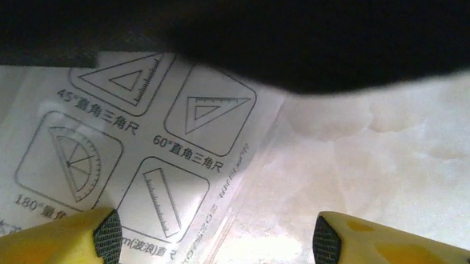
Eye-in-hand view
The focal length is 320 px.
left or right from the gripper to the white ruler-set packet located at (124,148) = Left.
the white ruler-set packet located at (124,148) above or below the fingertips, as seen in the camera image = Above.
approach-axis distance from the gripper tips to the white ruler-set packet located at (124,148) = 1.5 centimeters.
